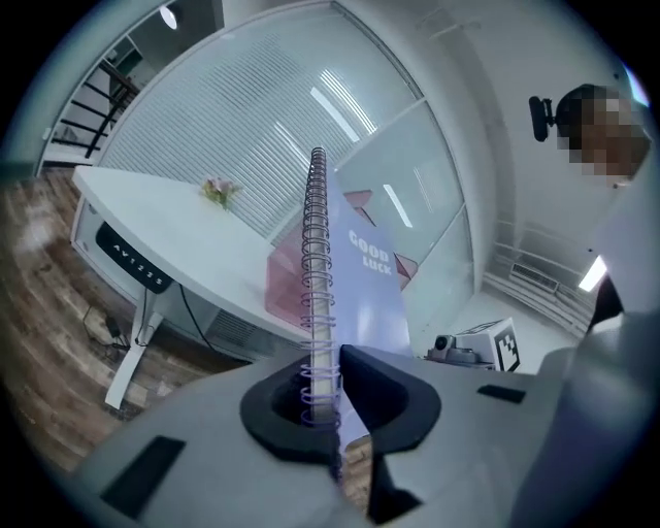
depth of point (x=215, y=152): 50.4 centimetres
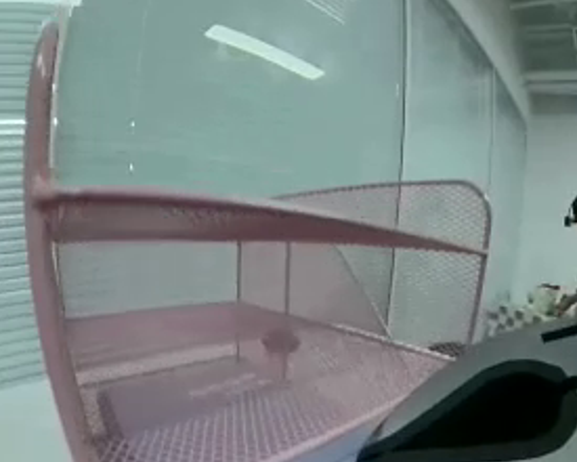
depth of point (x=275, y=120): 82.2 centimetres
